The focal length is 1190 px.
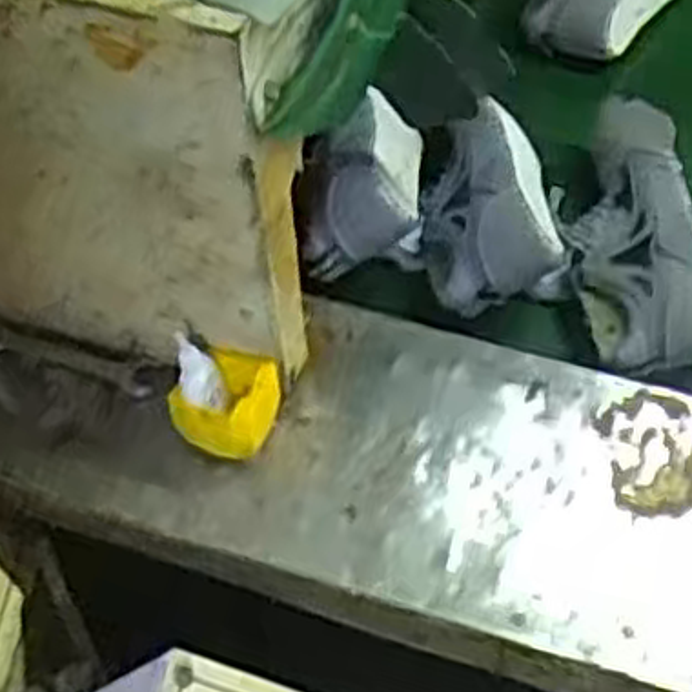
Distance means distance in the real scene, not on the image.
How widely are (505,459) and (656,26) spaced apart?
0.57 meters

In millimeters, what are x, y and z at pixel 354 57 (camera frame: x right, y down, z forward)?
(5, -188, 770)

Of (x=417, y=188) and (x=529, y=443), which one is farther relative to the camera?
(x=417, y=188)

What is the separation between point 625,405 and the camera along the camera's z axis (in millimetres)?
893

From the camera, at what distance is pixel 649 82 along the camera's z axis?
3.851ft

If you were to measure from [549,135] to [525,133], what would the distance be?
0.03 m

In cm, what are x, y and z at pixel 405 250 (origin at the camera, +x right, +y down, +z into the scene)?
(5.1, -8.3, 103.2)

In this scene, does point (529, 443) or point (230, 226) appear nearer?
point (230, 226)

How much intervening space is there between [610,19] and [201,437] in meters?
0.62

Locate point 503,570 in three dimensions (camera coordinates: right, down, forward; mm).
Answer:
(109, 153, 833)

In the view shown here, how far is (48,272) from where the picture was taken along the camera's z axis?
34.94 inches

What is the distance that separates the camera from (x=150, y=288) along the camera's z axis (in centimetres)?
86.3

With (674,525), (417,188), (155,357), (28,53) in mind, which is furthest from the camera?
(417,188)

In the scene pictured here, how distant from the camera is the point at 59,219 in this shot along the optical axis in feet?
2.73

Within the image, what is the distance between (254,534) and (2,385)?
0.787 feet

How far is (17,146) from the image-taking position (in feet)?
2.58

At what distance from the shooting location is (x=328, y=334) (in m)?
0.95

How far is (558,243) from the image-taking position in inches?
38.14

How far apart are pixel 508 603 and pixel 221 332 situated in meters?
0.27

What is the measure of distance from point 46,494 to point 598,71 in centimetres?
66.3

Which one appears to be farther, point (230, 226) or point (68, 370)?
point (68, 370)

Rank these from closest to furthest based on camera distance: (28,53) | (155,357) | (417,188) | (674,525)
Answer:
(28,53), (674,525), (155,357), (417,188)

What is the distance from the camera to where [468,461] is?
0.88m
